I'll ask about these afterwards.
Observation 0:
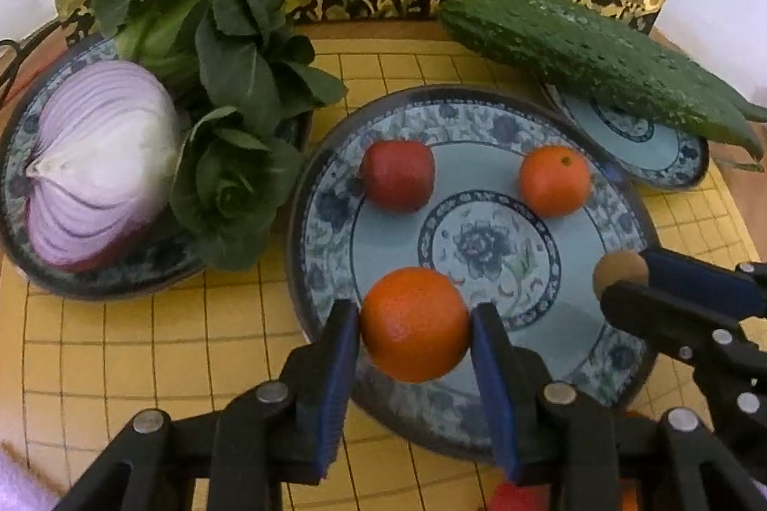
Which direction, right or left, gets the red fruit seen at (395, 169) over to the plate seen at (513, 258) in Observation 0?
Right.
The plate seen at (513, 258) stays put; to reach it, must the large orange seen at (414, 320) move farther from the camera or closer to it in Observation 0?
Farther.
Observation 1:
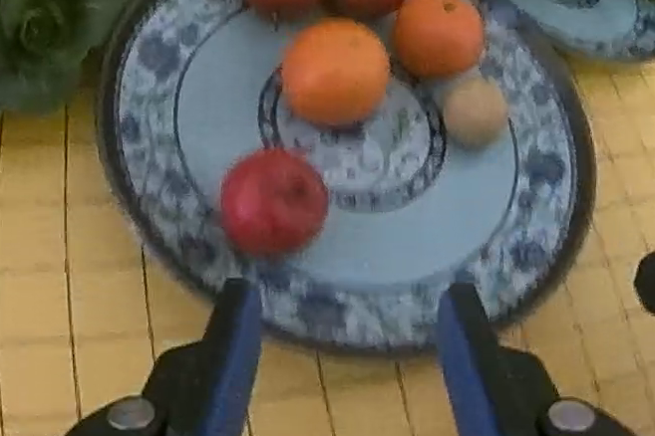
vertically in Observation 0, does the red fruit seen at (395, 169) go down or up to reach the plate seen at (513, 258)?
Down.
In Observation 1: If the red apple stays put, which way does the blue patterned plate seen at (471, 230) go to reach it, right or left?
Left.
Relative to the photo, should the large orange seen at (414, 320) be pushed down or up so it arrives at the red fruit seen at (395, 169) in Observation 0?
Up.
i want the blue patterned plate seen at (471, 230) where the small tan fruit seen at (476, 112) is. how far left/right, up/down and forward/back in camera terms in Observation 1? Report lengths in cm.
Right by 0.3 centimeters, up by 4.0 centimeters, forward by 0.5 centimeters.
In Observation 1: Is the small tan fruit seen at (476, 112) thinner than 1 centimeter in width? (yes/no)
No.
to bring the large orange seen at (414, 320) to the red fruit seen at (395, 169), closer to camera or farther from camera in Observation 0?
Farther.
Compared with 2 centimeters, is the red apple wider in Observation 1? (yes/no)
Yes.
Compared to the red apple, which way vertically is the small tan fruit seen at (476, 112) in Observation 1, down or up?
Up.
